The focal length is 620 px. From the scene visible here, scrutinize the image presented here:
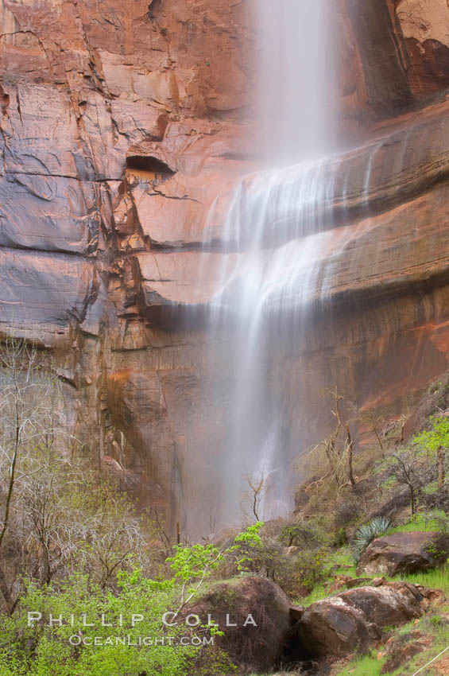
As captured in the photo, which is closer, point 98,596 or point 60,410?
point 98,596

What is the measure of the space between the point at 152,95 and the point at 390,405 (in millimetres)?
22050

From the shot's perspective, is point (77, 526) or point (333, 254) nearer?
point (77, 526)

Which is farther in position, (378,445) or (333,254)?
(333,254)

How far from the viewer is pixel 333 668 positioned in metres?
8.45

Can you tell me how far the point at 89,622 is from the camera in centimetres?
783

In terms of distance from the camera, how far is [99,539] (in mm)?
10938

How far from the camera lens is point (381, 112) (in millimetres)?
31188

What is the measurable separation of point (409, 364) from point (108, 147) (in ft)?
60.6

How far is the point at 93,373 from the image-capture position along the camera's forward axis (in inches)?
1053

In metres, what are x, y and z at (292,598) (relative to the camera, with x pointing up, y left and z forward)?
(-5.06, -1.33, 11.98)

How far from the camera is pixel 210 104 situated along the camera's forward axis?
35.4 metres

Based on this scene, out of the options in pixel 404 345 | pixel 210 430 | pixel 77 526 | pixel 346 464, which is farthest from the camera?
pixel 210 430

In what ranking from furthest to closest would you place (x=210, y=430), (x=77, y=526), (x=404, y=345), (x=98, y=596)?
(x=210, y=430) > (x=404, y=345) > (x=77, y=526) > (x=98, y=596)

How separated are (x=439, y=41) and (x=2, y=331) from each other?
2287 centimetres

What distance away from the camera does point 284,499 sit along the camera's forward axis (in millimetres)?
22219

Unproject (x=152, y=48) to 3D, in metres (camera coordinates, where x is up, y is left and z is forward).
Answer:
(16.45, 4.11, 34.97)

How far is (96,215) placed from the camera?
96.0ft

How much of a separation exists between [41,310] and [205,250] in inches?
308

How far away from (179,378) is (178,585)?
1719cm

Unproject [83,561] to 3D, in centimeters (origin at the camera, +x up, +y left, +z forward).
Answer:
(-363, 228, 1000)

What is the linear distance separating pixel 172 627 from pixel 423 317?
16423 mm

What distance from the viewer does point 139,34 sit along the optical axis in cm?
3491
